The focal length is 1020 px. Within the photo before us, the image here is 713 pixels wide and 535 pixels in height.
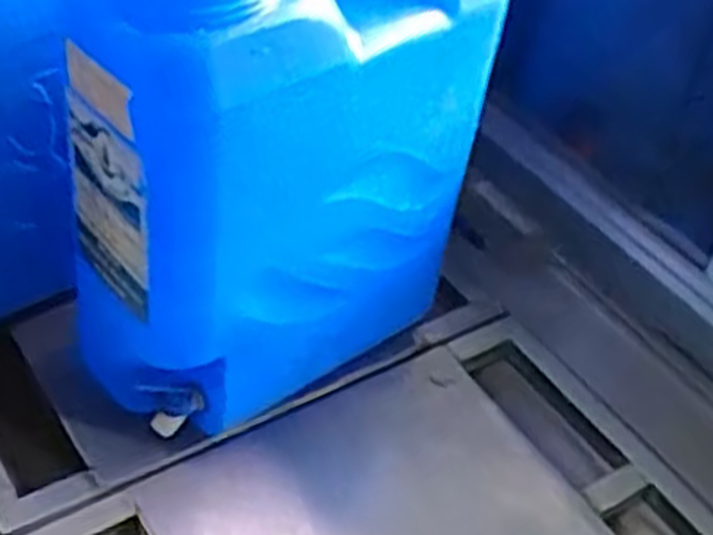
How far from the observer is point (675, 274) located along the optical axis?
3.556 ft

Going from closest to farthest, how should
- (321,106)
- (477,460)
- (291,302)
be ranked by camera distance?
(321,106) < (291,302) < (477,460)

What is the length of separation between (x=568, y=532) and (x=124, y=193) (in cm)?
47.8

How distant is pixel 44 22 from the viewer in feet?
2.492

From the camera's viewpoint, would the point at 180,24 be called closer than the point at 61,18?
Yes

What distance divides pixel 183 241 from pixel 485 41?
28.6 cm

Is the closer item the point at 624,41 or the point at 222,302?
the point at 222,302

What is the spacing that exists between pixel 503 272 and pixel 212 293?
42.6 cm

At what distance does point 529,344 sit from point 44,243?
1.596 ft

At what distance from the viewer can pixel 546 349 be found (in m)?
1.035

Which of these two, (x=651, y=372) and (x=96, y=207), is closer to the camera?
(x=96, y=207)

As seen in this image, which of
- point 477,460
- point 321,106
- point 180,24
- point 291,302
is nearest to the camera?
point 180,24

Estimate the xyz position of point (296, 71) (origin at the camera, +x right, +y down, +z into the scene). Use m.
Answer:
(-0.039, -0.127, 0.659)

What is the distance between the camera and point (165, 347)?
77.7 cm

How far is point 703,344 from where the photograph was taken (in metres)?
1.105

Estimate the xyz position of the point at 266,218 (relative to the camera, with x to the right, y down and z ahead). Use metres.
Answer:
(-0.062, -0.034, 0.706)

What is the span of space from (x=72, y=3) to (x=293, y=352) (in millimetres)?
327

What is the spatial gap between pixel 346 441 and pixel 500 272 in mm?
268

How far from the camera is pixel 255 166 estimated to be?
2.186ft

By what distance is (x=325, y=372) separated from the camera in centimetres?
91.5

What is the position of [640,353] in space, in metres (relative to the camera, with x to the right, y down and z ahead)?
(0.308, 0.094, 1.134)

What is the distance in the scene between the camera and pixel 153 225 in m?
0.690

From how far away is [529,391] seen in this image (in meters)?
0.991
